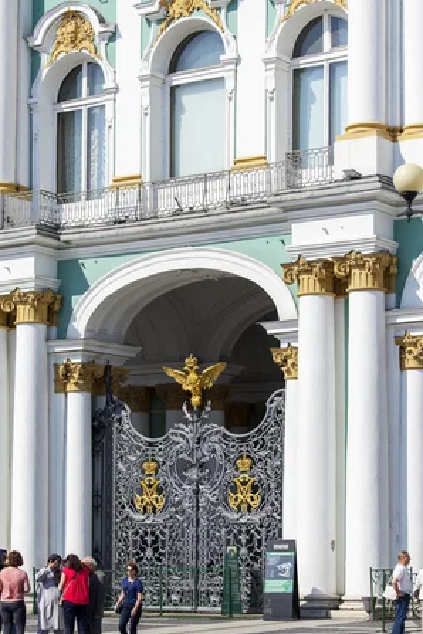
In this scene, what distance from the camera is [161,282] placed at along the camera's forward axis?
120ft

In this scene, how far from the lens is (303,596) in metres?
32.3

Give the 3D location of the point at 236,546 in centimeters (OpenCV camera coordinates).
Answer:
(49, 455, 3440)

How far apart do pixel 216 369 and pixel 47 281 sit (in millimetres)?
4127

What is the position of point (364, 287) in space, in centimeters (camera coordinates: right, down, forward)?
(282, -55, 3233)

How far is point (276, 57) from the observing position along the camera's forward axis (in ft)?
115

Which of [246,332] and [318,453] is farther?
[246,332]

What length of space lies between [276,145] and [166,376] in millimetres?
9119

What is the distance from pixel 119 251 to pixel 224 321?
21.2 ft

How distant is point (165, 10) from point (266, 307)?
847cm

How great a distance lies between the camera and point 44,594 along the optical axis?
25166 millimetres

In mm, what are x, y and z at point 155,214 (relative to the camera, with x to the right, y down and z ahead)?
(-1147, -2089, 35710)

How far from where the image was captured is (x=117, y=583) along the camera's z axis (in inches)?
1417

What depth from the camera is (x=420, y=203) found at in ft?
107

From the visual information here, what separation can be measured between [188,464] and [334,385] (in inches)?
188

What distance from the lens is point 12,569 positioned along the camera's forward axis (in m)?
24.7

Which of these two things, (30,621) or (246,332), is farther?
(246,332)

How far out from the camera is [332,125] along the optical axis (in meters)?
34.6

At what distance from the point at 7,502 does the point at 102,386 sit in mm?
3190

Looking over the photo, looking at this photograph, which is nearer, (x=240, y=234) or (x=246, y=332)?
(x=240, y=234)

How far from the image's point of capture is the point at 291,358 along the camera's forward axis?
110 ft
